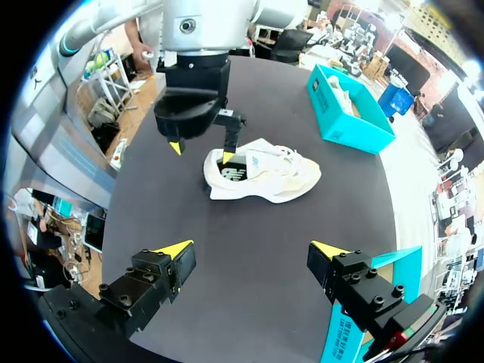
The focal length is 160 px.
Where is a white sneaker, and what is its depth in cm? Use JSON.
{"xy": [266, 170], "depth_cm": 31.4}
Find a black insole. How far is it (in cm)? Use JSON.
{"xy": [234, 172], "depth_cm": 36.1}
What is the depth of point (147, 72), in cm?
173.9
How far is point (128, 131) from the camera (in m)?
1.26
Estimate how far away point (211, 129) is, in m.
0.45
